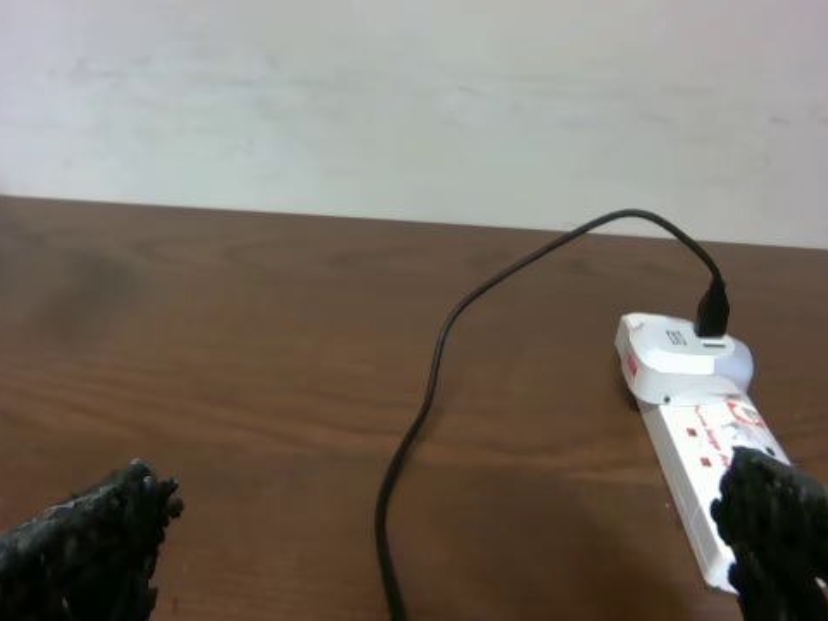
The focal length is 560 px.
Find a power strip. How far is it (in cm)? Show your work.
Location: (685, 371)
Edge pixels: (659, 461), (763, 420)
Apparent size = √((763 − 659)² + (461 − 420)²) = 112 px
Physical size ≈ 6.4 cm
Depth = focal length × physical size / apparent size = 560 × 6.4 / 112 = 32.0 cm
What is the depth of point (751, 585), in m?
0.086
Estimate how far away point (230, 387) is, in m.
0.373
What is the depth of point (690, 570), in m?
0.264
